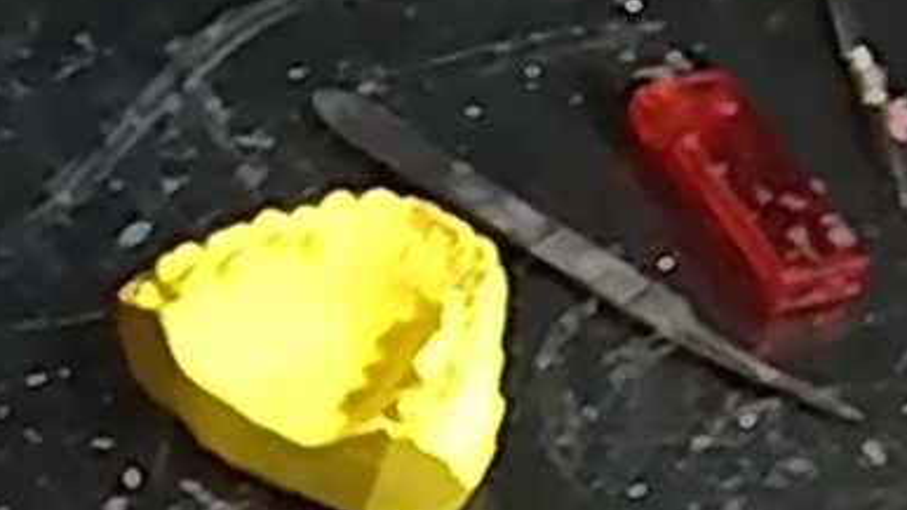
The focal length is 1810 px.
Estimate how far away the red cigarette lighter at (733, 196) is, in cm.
37.9
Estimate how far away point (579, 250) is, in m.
0.374
